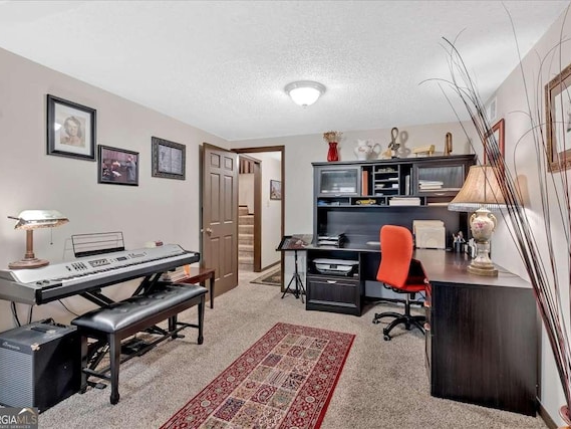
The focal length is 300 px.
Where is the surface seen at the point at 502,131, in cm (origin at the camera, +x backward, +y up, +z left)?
(-246, 70, -183)

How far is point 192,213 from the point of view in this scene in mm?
4009

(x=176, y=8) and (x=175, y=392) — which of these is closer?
(x=176, y=8)

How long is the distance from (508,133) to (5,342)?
12.8 feet

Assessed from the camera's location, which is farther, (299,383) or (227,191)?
(227,191)

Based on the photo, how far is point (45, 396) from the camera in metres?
1.93

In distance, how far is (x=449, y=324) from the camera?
6.46 feet

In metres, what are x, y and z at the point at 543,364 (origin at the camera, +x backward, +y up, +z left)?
(-1.78, -0.91, -1.58)

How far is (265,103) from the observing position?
3114mm

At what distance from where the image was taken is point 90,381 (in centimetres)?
224

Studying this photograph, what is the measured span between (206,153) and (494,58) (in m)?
3.21

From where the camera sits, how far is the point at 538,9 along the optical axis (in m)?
1.60

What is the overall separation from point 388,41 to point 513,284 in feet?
5.81

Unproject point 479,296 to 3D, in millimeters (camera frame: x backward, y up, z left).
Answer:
(-1909, -536, -1263)

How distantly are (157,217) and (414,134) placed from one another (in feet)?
10.9

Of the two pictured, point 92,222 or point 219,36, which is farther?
point 92,222

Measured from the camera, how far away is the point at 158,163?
342 centimetres

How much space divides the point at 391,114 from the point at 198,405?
130 inches

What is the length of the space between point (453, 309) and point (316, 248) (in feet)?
6.24

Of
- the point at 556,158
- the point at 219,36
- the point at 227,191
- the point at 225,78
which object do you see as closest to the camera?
the point at 556,158

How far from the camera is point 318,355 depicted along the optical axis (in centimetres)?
256

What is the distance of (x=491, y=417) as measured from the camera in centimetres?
178

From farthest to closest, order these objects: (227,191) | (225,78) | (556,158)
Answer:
(227,191), (225,78), (556,158)
